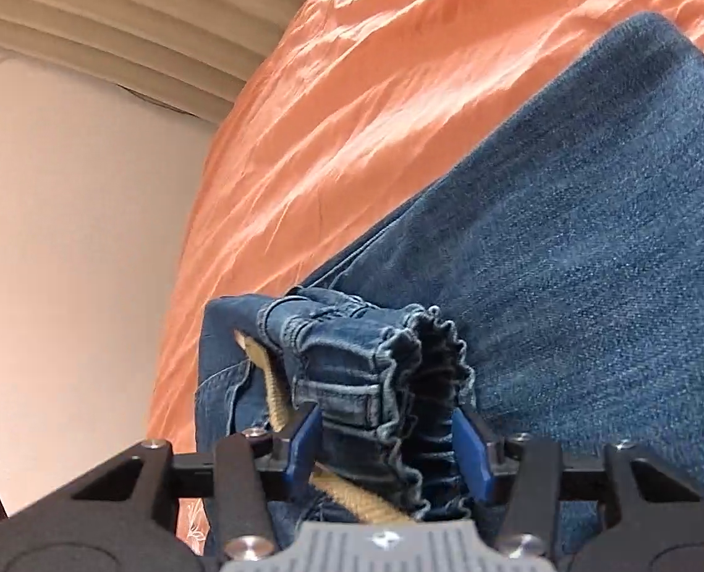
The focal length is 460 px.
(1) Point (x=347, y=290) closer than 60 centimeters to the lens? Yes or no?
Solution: Yes
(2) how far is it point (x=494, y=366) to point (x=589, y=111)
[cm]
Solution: approx 11.3 centimeters
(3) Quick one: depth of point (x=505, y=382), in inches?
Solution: It's roughly 6.5 inches from the lens.
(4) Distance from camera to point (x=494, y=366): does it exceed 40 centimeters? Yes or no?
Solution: No
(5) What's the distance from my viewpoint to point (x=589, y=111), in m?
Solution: The depth is 0.162 meters.
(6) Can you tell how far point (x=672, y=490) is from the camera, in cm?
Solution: The depth is 6.3 centimeters.
